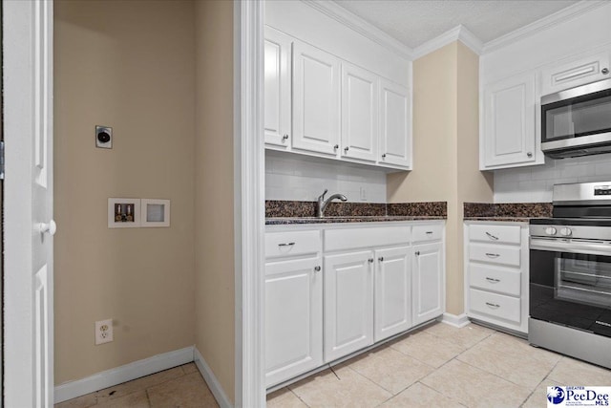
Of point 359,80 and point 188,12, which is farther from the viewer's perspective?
point 359,80

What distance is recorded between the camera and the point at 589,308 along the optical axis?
1865mm

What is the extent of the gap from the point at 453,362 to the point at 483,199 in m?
1.58

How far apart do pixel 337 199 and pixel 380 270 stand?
0.77 metres

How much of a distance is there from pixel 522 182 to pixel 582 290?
1144mm

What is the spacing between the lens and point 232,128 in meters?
1.34

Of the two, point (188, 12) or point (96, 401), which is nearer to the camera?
point (96, 401)

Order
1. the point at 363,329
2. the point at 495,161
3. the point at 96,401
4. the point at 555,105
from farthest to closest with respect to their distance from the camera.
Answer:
the point at 495,161 > the point at 555,105 > the point at 363,329 > the point at 96,401

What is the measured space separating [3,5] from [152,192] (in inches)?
50.1

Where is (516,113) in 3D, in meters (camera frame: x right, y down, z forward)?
(1.80, -0.77, 2.54)

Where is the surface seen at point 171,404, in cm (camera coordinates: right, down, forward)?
(-66, 99, 147)

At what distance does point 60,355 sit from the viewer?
1.51 metres

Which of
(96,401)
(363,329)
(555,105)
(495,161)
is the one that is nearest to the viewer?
(96,401)

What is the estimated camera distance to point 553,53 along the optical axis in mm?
2369

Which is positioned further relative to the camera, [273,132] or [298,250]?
[273,132]

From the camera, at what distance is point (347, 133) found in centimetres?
237

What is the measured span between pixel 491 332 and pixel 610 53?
219 centimetres

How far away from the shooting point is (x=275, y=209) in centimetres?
227

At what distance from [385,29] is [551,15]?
4.13 feet

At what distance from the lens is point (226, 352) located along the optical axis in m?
1.41

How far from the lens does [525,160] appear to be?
2488 millimetres

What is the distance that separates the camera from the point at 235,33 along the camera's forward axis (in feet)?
4.25

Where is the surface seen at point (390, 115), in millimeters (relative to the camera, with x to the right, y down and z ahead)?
(773, -804, 2695)
